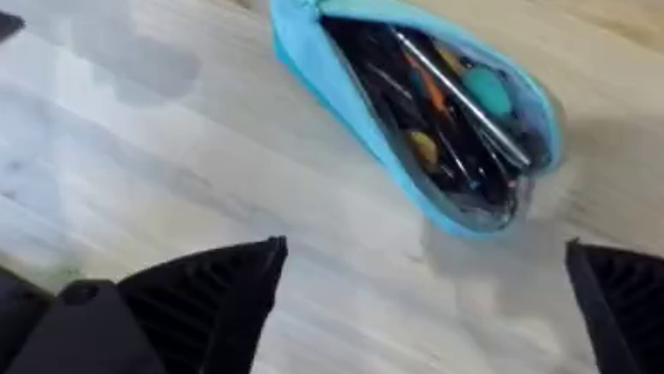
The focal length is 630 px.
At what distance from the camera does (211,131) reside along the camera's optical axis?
1.704 feet

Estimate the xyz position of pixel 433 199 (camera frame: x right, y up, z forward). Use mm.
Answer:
(63, -8, 383)

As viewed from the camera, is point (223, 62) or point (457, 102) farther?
point (223, 62)

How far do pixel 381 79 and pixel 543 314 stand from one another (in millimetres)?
210

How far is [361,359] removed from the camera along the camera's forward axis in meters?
0.495

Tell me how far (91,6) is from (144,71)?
70 mm

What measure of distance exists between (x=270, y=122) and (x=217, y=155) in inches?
2.05

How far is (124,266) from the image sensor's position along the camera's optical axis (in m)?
0.552

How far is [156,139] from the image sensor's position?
0.534 m

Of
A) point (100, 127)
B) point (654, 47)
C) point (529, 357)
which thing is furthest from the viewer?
point (100, 127)

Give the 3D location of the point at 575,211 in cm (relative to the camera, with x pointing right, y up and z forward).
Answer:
(17.7, -1.8, 43.9)

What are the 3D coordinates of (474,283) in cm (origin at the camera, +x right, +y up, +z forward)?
(10.8, -7.3, 46.4)

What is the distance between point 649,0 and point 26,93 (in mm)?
499

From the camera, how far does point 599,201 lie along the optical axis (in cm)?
43.3

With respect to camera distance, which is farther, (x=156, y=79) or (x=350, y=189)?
(x=156, y=79)

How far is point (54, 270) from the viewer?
1.872ft

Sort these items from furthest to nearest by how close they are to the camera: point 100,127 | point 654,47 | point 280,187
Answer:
point 100,127
point 280,187
point 654,47

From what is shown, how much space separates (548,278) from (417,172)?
14.0 centimetres

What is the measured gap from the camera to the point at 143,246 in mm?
544

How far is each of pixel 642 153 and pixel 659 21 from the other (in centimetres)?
9.3

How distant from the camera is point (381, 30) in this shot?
0.427 m

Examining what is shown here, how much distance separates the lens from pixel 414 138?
436mm

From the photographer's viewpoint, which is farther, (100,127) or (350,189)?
(100,127)
